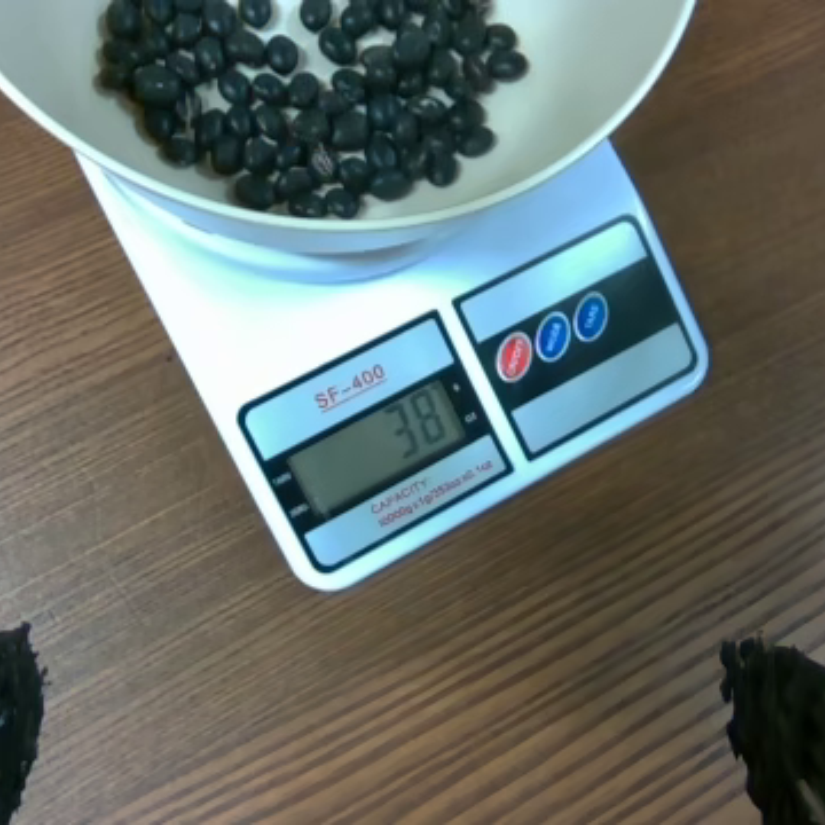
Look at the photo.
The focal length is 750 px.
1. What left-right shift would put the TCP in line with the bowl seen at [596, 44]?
The lateral offset of the bowl from the gripper fingertips is 4.9 centimetres right.
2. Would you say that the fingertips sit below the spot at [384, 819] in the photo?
No.
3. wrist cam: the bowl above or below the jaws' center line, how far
In the gripper's frame, the bowl's up/down displacement from the approach line is 7.4 centimetres up.
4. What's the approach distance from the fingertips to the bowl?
The axial distance from the jaws to the bowl is 13.7 centimetres.
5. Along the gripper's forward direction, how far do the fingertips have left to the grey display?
Moving straight along its axis, the tool tip reaches the level of the grey display after 12.9 centimetres.
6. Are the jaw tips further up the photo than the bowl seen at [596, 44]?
No.
